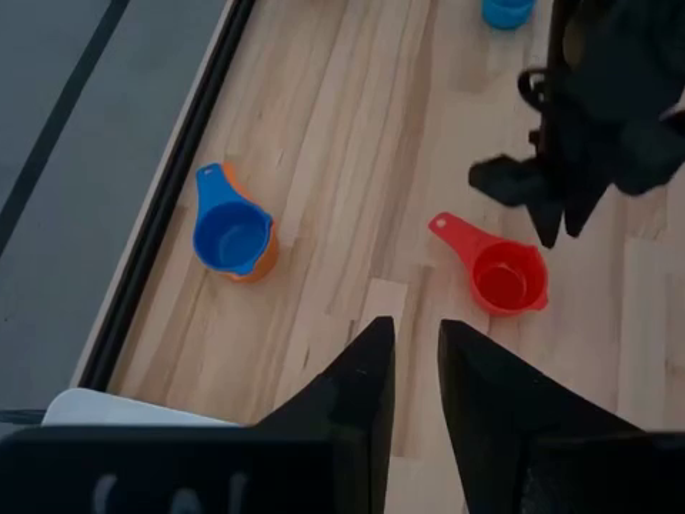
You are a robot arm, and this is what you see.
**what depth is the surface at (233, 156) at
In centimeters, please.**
59.4 cm

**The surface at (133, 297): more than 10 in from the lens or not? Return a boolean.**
True

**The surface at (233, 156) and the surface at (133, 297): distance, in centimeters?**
20.6 cm

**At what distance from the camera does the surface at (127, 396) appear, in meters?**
0.506 m

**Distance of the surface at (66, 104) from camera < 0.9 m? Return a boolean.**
False

